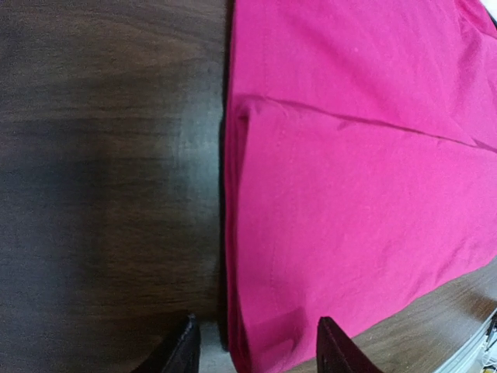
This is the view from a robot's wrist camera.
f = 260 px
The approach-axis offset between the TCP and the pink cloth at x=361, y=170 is 4.8 centimeters.
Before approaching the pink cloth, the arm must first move 4.9 centimeters right and 4.9 centimeters up.
